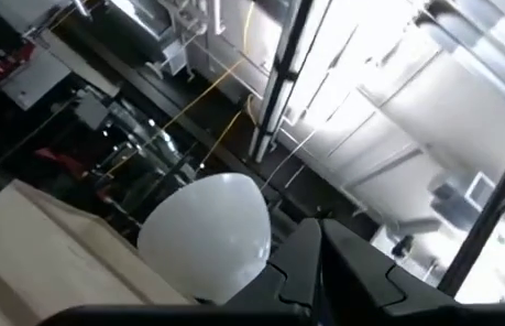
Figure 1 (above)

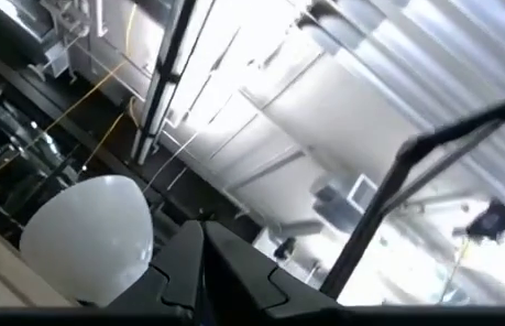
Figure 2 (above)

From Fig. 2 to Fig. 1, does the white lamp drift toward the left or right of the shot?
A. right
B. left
A
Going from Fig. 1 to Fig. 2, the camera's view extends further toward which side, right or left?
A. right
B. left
A
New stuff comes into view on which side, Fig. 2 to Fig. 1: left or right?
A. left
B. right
A
